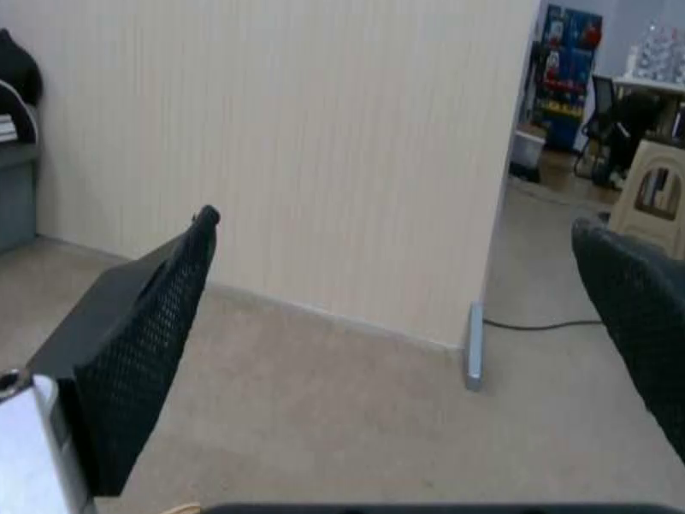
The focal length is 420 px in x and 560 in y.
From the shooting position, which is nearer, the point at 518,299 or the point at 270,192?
the point at 270,192

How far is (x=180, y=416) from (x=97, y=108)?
699 mm

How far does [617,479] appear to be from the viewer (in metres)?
0.78

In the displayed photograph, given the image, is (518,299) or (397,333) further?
(518,299)

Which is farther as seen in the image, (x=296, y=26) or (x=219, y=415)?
(x=296, y=26)

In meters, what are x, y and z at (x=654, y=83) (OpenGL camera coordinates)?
(1.953, 0.814, -2.454)

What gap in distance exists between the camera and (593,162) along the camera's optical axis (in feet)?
15.49

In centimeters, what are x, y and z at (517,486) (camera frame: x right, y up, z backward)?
(31.1, -30.4, -72.8)

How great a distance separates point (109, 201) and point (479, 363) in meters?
1.00

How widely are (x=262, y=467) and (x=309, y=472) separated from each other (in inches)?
2.97

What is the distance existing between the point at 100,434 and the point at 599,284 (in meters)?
0.11

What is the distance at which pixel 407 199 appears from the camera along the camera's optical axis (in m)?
1.01

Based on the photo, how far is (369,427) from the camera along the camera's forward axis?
794 millimetres

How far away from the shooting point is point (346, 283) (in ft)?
3.55

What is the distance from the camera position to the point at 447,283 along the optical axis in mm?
1035

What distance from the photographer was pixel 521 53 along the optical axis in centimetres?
90.1

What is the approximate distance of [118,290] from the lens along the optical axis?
8.6 cm

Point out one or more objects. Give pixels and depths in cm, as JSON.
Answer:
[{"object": "beige wall panel", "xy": [312, 103], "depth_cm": 99.7}]
